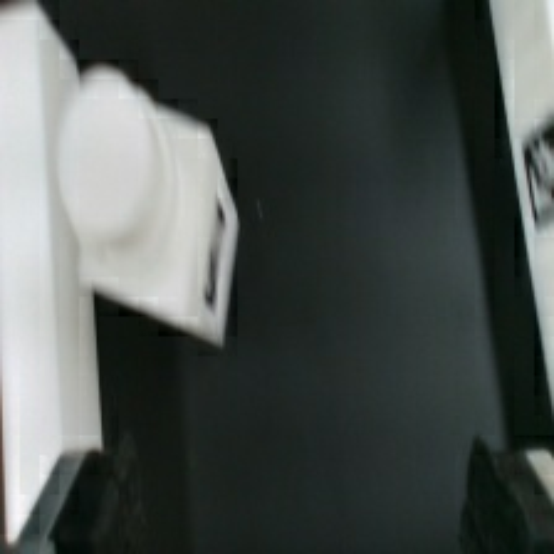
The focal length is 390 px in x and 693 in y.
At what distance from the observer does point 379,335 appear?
16.3 centimetres

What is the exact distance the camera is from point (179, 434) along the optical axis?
16.0cm

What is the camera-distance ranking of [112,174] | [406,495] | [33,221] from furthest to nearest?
[406,495] > [33,221] > [112,174]

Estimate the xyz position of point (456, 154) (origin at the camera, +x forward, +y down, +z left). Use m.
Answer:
(0.170, -0.029, -0.076)

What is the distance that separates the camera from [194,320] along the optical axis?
11.9cm

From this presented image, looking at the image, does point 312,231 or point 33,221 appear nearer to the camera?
point 33,221

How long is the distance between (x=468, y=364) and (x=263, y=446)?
0.087 meters

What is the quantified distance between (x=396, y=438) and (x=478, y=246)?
5.8cm

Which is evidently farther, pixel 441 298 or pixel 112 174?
pixel 441 298

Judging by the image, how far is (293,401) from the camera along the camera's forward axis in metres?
0.161

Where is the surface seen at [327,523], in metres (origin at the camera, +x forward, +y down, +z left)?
(0.156, 0.056, -0.019)

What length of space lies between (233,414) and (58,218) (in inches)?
3.03

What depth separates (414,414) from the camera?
160 mm

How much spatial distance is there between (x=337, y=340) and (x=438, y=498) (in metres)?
0.053

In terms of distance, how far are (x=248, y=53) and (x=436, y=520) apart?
13.6 centimetres

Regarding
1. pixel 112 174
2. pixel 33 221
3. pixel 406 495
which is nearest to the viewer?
pixel 112 174

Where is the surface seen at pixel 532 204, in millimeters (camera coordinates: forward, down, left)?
(160, -16, -103)

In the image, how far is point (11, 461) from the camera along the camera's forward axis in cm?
12.9

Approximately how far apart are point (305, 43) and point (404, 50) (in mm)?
44

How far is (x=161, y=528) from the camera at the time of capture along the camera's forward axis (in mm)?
156

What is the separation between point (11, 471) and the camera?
129mm

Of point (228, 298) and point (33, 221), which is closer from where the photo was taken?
point (33, 221)

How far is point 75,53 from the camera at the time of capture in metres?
0.177
